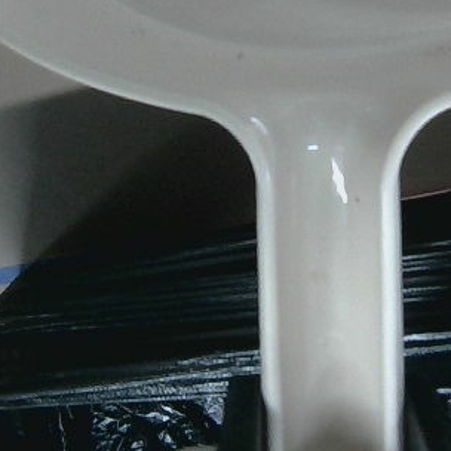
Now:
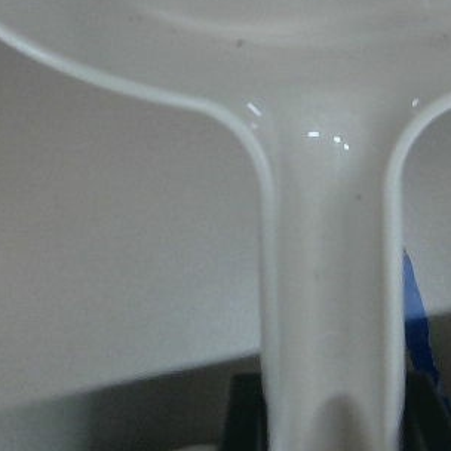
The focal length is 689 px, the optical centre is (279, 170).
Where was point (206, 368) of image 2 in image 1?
hidden
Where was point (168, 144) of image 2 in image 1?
out of view
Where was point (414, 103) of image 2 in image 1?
moved
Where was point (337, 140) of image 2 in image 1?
moved
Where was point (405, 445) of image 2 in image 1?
on the gripper
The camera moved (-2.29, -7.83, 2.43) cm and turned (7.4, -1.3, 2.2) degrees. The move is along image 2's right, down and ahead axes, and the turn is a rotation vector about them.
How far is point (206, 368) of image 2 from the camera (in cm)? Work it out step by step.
In image 1: hidden, so can't triangulate
Estimated depth ~ 27.4 cm
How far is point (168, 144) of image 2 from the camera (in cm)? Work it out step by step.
In image 1: out of view, so can't triangulate
Estimated depth ~ 24.4 cm
